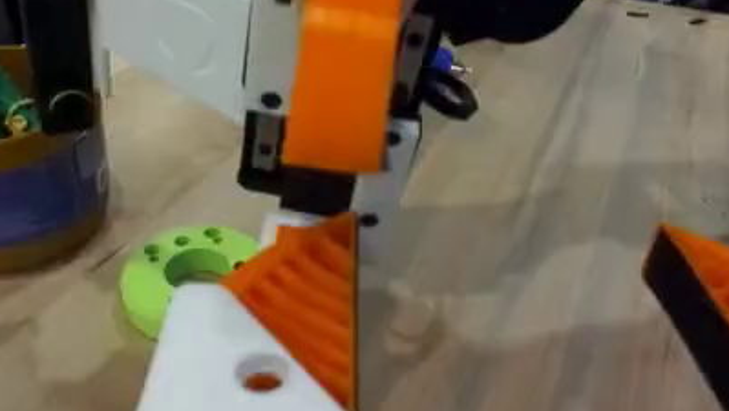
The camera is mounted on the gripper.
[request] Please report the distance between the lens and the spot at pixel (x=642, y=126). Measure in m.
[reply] The depth is 0.611 metres.
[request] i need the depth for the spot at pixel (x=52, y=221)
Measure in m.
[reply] Roughly 0.399 metres from the viewpoint.
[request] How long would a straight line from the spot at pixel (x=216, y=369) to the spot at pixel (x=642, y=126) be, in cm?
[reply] approx 56.6 centimetres
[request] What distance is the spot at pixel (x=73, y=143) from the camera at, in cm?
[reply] The depth is 38.5 centimetres.
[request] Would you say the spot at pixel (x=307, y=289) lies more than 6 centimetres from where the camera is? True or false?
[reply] true
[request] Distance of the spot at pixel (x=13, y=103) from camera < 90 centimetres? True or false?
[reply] true
